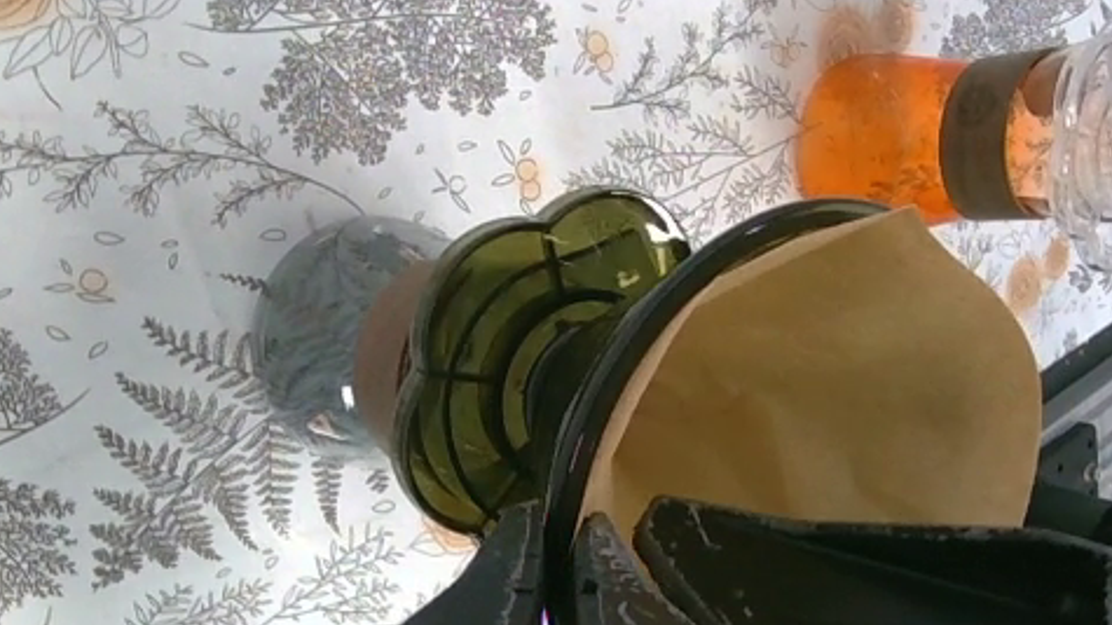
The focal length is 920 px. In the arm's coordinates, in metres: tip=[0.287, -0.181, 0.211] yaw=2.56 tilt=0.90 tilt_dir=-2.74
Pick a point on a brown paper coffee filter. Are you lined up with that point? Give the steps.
Brown paper coffee filter: pixel (848, 378)
Going straight down, the gripper lands at: (393, 457)
Error right in the image: about 0.071 m
Error up in the image: about 0.020 m
Image right, in the arm's axes = (cos(yaw), sin(yaw)) = (cos(2.56), sin(2.56)) = (-0.836, 0.549)
Image up, in the arm's axes = (-sin(yaw), cos(yaw)) = (-0.549, -0.836)
Move = error right * image right + error up * image up = 0.071 * (-0.836, 0.549) + 0.020 * (-0.549, -0.836) = (-0.070, 0.022) m
Target = tip + move = (0.287, -0.181) + (-0.070, 0.022) = (0.217, -0.159) m
Length of the move = sqrt((-0.070)^2 + 0.022^2) = 0.073 m
Lined up (within 0.02 m)? 0.073 >= 0.02, so no
